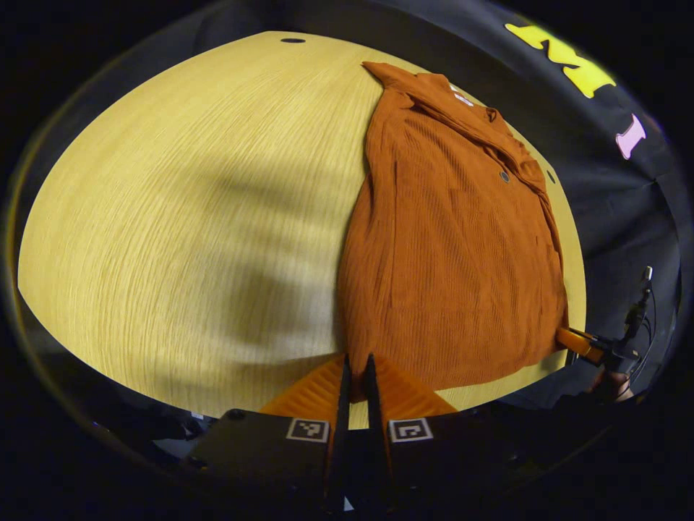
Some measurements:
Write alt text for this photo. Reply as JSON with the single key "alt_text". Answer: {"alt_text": "Wide-angle view of a rust-orange ribbed garment laid on a light wood-grain table, with gripper fingers at its lower edge."}
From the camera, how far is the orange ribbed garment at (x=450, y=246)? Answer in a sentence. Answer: Seen from the camera, the orange ribbed garment at (x=450, y=246) lies at a depth of 18.1 cm.
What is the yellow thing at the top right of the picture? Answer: A yellow letter M
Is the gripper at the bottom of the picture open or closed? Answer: Nearly closed
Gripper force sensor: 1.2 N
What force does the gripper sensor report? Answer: 1.2 N
